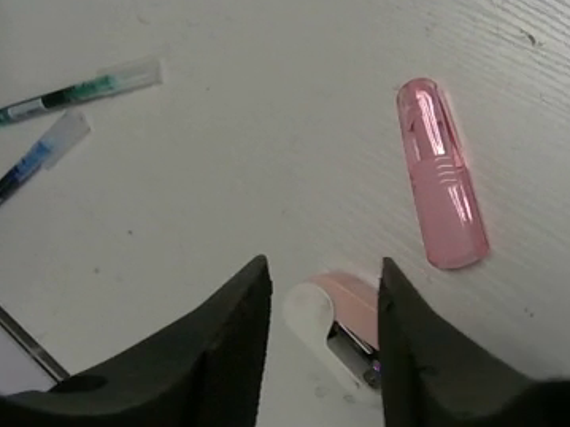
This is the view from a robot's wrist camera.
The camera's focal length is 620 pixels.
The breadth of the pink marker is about 0.025 m.
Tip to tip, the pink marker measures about 0.085 m.
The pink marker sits 0.269 m from the camera.
